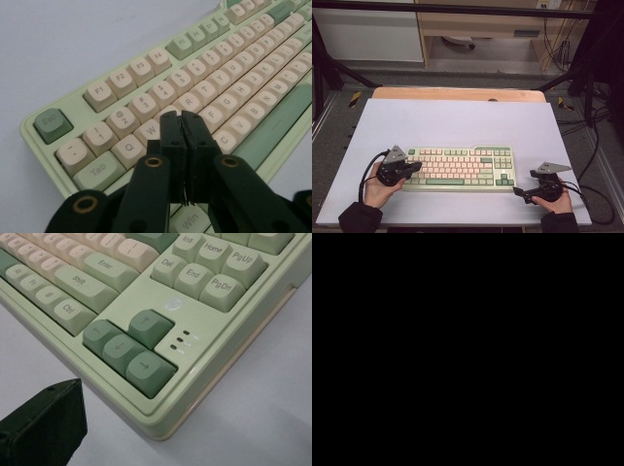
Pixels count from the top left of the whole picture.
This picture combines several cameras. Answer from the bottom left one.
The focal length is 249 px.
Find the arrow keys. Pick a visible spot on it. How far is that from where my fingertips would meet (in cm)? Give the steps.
Where the fingertips would meet: at (201, 383), depth ≈ 11.2 cm
Arrow keys: at (131, 349), depth ≈ 12.1 cm
Forward = object depth − fingertip depth = 12.1 − 11.2 = 0.9 cm
Right of the fingertips ≈ -3.3 cm
Down from the fingertips ≈ -1.6 cm
Total distance = √(forward² + right² + down²) = √(0.9² + (-3.3)² + (-1.6)²) = 3.8 cm
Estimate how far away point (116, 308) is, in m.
0.14
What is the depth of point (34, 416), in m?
0.07
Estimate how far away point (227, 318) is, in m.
0.12
